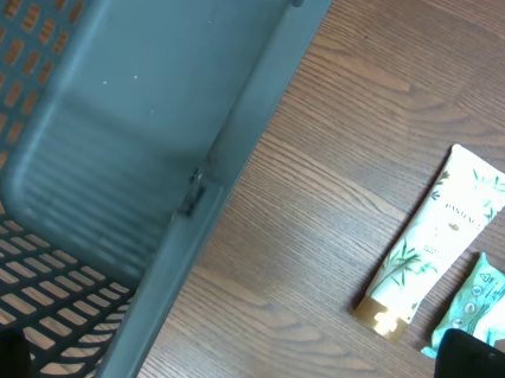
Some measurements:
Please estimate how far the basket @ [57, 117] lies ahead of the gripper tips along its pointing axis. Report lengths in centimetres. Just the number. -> 39.7
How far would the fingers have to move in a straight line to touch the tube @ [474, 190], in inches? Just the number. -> 15.5
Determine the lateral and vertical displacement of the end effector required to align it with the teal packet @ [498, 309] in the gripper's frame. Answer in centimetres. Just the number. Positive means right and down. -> (26.1, 17.1)
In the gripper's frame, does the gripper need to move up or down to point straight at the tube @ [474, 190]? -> down
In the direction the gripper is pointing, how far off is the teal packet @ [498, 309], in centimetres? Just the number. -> 21.9
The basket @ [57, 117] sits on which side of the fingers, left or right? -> left
